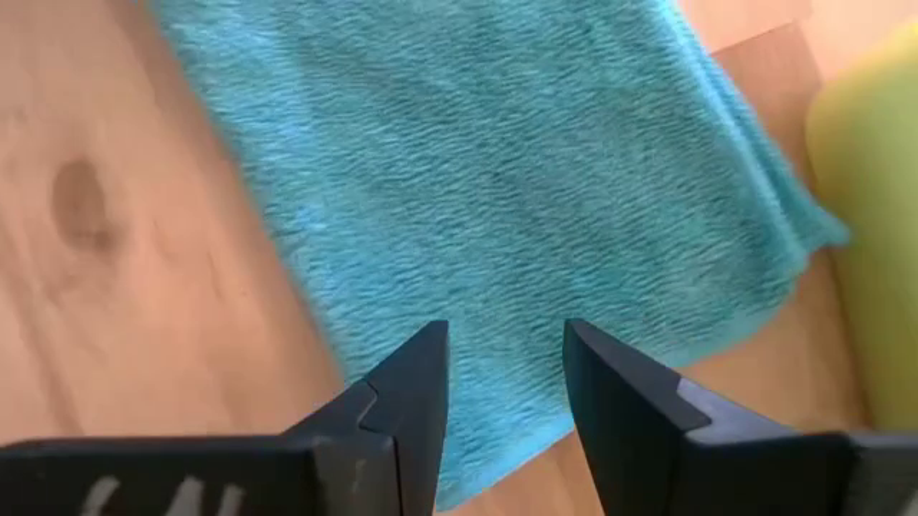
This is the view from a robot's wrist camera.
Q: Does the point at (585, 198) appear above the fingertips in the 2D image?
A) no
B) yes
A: B
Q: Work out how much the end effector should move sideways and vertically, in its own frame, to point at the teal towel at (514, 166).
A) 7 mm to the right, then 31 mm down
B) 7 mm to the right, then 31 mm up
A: B
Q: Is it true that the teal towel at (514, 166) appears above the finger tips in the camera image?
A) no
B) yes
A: B
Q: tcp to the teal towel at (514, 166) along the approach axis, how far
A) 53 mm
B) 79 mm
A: A
